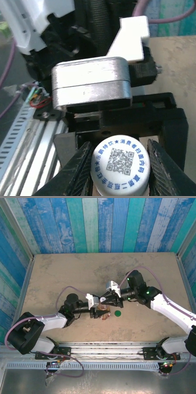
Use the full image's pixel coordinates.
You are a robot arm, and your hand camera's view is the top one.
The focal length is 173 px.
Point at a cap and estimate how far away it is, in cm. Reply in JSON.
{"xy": [119, 165], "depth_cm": 8.1}
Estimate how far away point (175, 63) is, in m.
0.509
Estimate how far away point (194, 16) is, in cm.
61.5
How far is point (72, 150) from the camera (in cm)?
13.0
